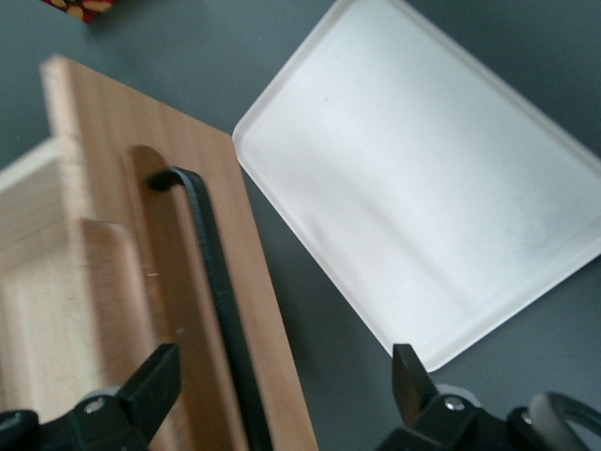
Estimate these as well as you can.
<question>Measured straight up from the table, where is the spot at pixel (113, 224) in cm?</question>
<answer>29.5</answer>
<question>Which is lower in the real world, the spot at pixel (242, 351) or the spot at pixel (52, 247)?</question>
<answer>spot at pixel (52, 247)</answer>
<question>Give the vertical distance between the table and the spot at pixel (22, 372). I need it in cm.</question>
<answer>22.0</answer>
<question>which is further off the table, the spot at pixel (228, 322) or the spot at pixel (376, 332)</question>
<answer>spot at pixel (228, 322)</answer>
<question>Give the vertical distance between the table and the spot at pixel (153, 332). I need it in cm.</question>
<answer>28.6</answer>
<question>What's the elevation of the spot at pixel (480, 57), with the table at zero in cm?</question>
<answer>0.0</answer>
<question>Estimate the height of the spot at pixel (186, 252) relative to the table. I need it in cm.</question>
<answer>26.9</answer>
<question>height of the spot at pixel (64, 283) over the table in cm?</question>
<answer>21.4</answer>
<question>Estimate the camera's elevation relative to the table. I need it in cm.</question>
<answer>42.2</answer>
